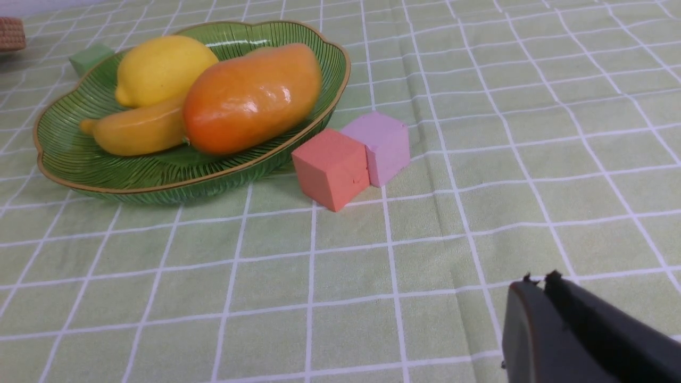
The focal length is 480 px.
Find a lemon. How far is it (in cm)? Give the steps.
Pixel: (162, 65)
Edge pixels: (117, 85), (210, 49)
Apparent size = √((210 - 117)² + (85 - 49)²) = 100 px
Actual size ≈ 7.8 cm
Distance = focal length · actual size / apparent size = 480 · 7.8 / 100 = 37.4 cm
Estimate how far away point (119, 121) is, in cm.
37.0
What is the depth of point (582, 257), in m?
0.268
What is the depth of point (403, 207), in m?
0.316
